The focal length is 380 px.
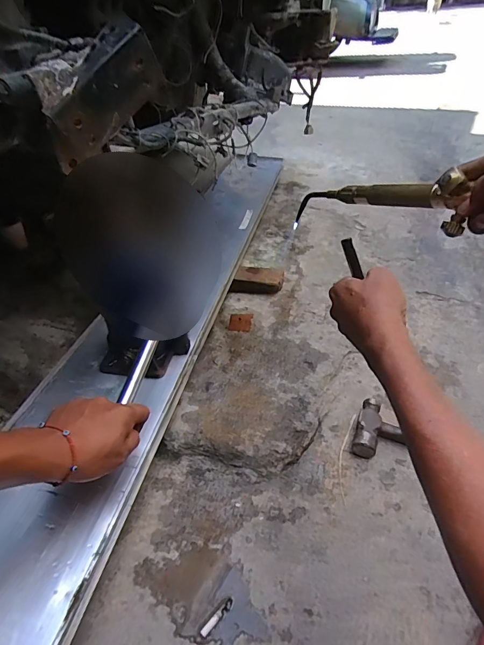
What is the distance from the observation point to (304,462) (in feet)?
2.053

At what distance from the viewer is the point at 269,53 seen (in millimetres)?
941

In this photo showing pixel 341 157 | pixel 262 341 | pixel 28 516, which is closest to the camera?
pixel 28 516

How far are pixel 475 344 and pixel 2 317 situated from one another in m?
1.084

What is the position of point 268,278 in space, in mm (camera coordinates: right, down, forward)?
(61, -104, 895)

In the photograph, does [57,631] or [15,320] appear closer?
[57,631]

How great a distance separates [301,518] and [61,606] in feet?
1.056

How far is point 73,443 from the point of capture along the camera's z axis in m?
0.383

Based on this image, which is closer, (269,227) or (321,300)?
(321,300)

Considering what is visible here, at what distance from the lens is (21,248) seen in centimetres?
121.2

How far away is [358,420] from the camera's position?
65.3 cm

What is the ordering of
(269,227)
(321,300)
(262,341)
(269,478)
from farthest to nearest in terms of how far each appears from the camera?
(269,227) → (321,300) → (262,341) → (269,478)

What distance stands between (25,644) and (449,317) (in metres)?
0.910

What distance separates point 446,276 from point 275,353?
0.556m

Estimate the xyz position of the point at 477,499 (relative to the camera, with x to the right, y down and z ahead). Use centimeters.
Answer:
(14.9, 11.2, 24.2)

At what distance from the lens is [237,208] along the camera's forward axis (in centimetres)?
137.9

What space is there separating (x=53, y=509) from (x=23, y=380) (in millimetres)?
408

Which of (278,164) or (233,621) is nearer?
(233,621)

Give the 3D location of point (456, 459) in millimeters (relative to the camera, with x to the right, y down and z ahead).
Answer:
(147, 94, 261)

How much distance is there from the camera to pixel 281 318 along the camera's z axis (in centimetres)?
84.8

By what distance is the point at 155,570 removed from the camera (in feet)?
1.724

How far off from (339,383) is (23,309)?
2.528 feet

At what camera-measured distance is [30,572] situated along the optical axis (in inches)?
16.06
